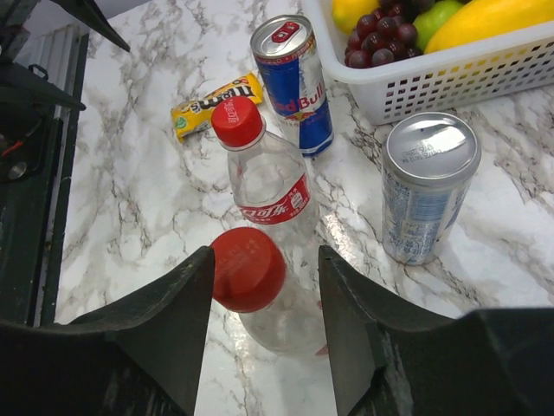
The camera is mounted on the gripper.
> Look at the silver-blue soda can at pixel column 428, row 195: is the Red Bull can at pixel column 294, row 82 to its left or its right in the photo?
left
> Given a 2.2 cm finger opening, is the Red Bull can at pixel column 294, row 82 too wide?
Yep
> Which way, up or down in the image, would the Red Bull can at pixel column 294, row 82 have to slide to end up at the silver-blue soda can at pixel column 428, row 195?
down
> In this wrist-camera image, is the Red Bull can at pixel column 294, row 82 closer to the camera than the silver-blue soda can at pixel column 428, row 195 or farther from it?
farther
